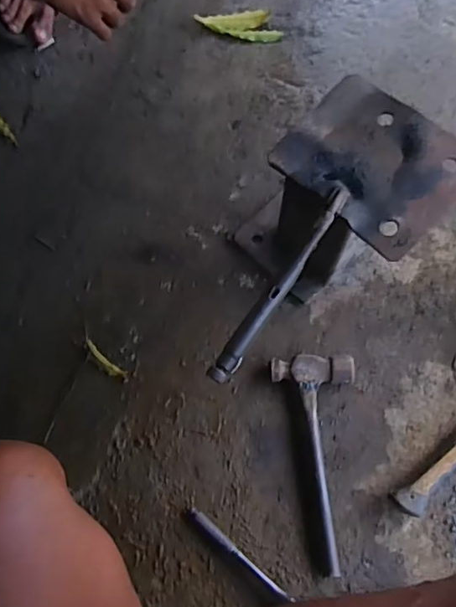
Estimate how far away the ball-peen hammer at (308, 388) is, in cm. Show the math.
Edge pixels: (326, 357), (326, 577)
Physical span across the line of sight ≈ 27.5 cm
Span in the image = 577 - 357 = 220 px
Focal length ≈ 520 px
Depth = focal length · physical span / span in the image = 520 · 27.5 / 220 = 65.0 cm
